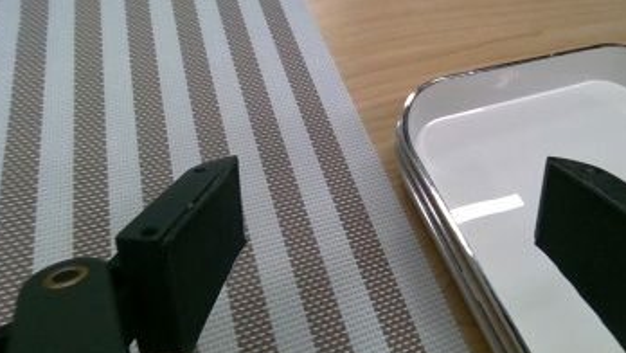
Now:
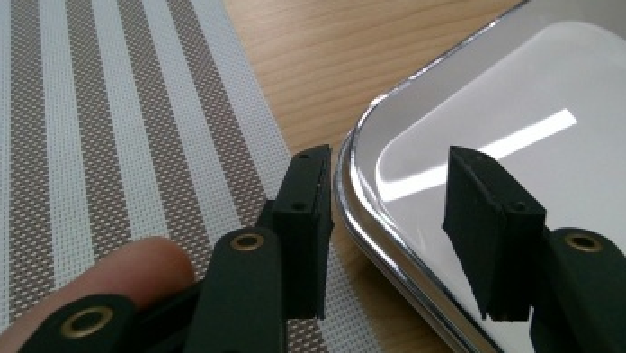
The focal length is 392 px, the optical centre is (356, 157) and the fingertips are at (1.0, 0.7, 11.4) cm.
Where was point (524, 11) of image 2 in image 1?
[577, 58]
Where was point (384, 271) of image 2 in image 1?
[460, 281]
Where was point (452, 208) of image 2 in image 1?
[554, 224]
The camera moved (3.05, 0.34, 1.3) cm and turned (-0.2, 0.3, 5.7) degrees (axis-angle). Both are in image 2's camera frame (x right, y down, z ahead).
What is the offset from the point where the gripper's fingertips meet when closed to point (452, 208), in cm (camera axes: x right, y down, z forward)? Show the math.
In image 1: (554, 224)
Lens distortion: small
Without the rotation = (554, 224) rotated by (0.2, -0.3, -5.7) degrees = (557, 203)
Shift in x = 557 − 452 = 105 px
Pixels from centre = 557 − 356 = 201 px
Depth = (focal length × move right − pixels from centre × move ahead) ÷ shift = (392 × 3.05 − 201 × 1.3) ÷ 105 = (1195.6 − 261.3) ÷ 105 = 934.3 ÷ 105 = 8.9 cm
Right of the camera = (x − centre x) × depth ÷ focal length = (452 − 356) × 8.9 ÷ 392 = 2.2 cm
Down from the camera = (y − centre y) × depth ÷ focal length = (208 − 157) × 8.9 ÷ 392 = 1.2 cm
From the fingertips = (right, down, depth) − fingertips = (2.2, 1.2, 8.9) − (1.0, 0.7, 11.4) = (1.2, 0.5, -2.5) cm
Between the fingers? yes
